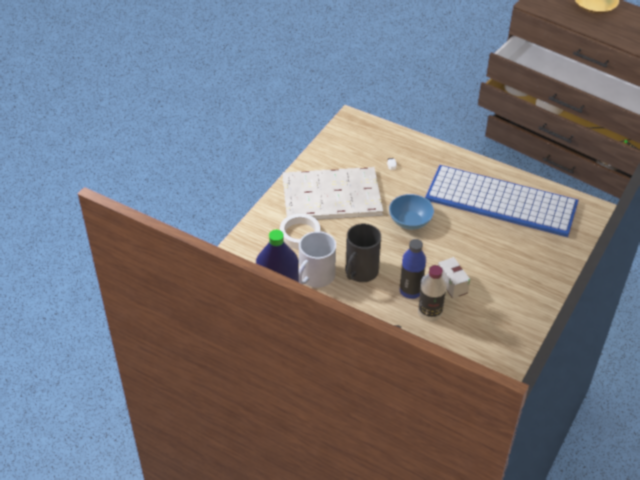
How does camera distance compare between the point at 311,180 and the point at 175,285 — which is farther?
the point at 311,180

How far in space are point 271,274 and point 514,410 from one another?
1.482 feet

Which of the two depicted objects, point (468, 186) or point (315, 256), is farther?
point (468, 186)

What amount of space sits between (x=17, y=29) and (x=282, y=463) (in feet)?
9.280

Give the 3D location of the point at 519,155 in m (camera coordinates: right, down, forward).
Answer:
(0.739, -0.313, 3.714)

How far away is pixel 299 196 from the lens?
2.470 m

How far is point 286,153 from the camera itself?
3.712 meters

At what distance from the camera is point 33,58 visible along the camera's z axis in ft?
13.468

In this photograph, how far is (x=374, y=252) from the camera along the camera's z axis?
88.04 inches

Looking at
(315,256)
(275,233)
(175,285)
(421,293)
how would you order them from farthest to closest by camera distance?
(315,256) > (421,293) > (275,233) > (175,285)

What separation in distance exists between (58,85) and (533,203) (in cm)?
224.3

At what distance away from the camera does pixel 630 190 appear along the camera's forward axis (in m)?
1.899

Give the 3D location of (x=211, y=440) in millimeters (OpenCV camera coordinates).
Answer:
(-236, 436, 2178)

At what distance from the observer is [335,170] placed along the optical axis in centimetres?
253.6

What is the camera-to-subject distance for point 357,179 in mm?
2514

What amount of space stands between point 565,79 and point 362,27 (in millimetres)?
1087

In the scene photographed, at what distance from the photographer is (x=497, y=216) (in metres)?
2.433
